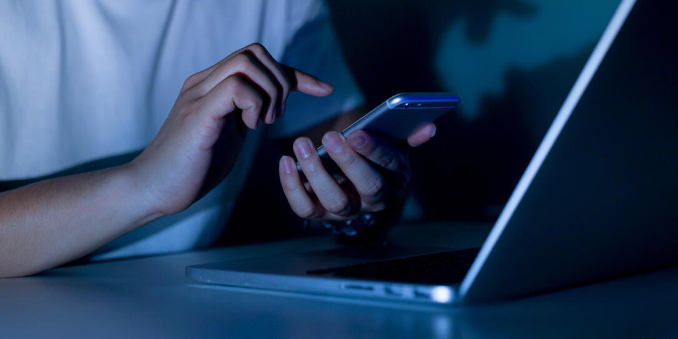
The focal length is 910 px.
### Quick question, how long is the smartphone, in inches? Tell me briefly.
About 5.3 inches, I think.

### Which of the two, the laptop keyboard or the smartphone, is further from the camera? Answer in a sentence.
The smartphone sits farther back.

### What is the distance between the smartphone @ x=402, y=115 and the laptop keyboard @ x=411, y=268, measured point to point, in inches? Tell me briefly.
About 6.7 inches, straight-line.

